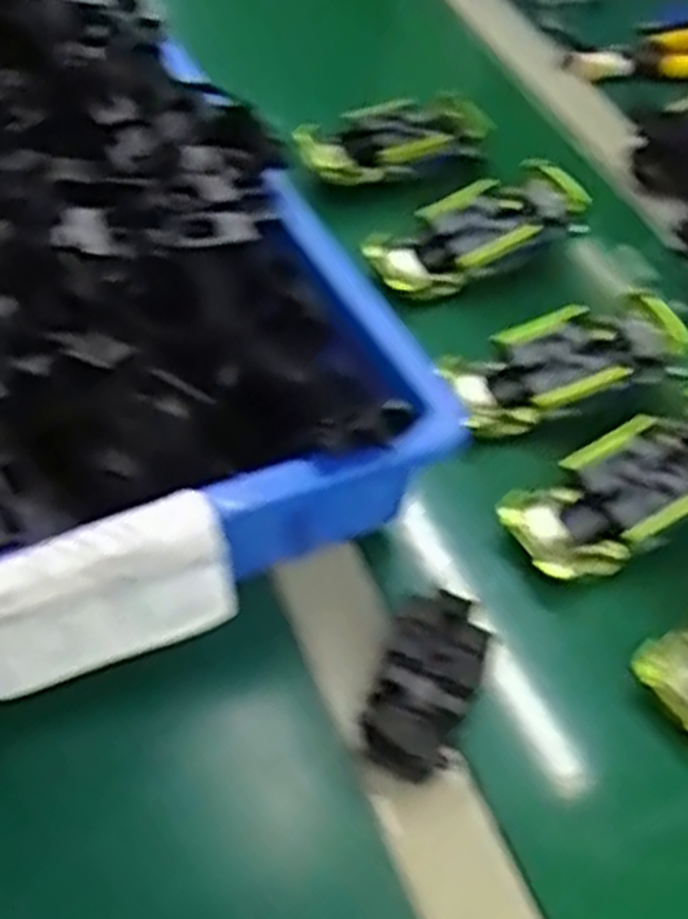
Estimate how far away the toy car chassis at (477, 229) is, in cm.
65.7
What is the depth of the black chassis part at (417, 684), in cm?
44.8
